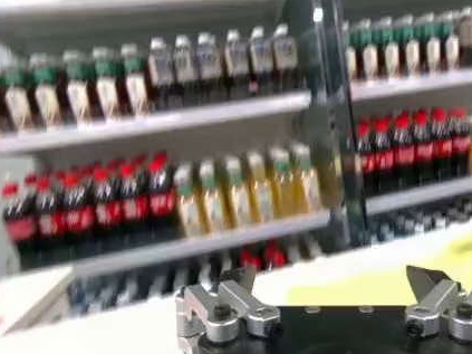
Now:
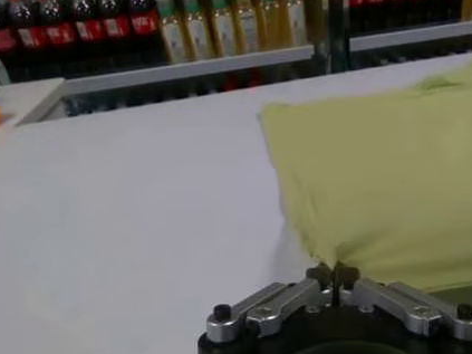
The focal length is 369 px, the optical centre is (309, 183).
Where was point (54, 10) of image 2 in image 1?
[77, 197]
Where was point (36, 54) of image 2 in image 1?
[52, 240]
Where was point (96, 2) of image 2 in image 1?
[119, 187]
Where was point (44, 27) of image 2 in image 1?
[64, 214]
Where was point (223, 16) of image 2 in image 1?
[239, 191]
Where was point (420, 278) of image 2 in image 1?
out of view
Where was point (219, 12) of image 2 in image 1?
[235, 188]
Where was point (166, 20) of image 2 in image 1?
[184, 199]
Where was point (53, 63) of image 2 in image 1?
[67, 246]
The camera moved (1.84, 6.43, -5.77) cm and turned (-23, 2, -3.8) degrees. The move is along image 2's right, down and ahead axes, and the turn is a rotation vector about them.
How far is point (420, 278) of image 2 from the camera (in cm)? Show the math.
In image 1: out of view, so can't triangulate
Estimated depth ≈ 26.3 cm
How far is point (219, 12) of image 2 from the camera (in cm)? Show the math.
In image 1: (235, 188)
Lens distortion: small
Corrected for the turn = (235, 188) rotated by (23, -2, 3.8) degrees = (220, 26)
Shift in y = 26 − 12 = 14 px
Pixels from centre = 26 − 183 = -157 px
Depth = (focal length × move down − pixels from centre × move ahead) ÷ shift = (369 × 6.43 − (-157) × (-5.77)) ÷ 14 = (2372.67 − 905.89) ÷ 14 = 1466.78 ÷ 14 = 104.8 cm
